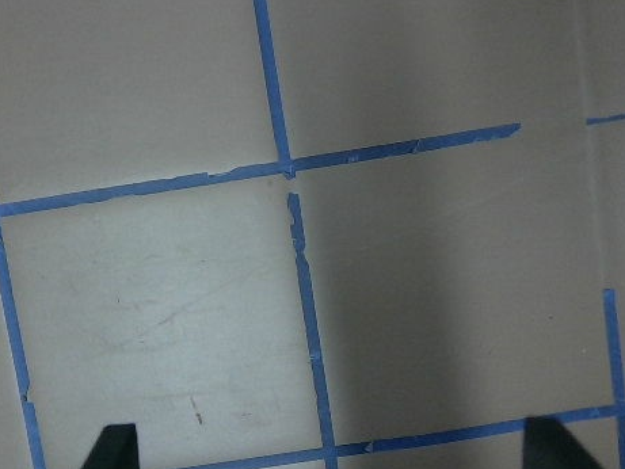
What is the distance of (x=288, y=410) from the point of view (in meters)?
0.526

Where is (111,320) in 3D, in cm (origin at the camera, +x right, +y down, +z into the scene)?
(-16.4, 7.0, 51.0)

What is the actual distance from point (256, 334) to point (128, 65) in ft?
0.783

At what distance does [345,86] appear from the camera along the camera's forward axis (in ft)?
1.616

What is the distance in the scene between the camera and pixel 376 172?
1.651 ft

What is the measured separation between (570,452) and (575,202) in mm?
420

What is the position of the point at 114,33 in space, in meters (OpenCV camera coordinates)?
(-0.155, -0.158, 0.479)

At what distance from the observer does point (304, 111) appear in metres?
0.494

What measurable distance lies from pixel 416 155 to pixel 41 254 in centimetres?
31.3

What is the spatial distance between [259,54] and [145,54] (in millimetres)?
90

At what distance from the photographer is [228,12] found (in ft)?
1.577

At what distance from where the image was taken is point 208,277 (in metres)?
0.509

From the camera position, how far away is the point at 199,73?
48.6 cm

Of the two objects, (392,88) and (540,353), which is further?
(540,353)

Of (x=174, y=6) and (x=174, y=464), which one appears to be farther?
(x=174, y=464)

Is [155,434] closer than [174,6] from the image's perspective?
No

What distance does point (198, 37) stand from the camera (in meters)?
0.482

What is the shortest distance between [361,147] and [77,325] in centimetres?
27.3

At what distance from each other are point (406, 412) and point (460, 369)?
0.188 feet

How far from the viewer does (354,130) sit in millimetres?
498

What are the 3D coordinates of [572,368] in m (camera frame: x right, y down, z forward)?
(0.212, 0.109, 0.532)
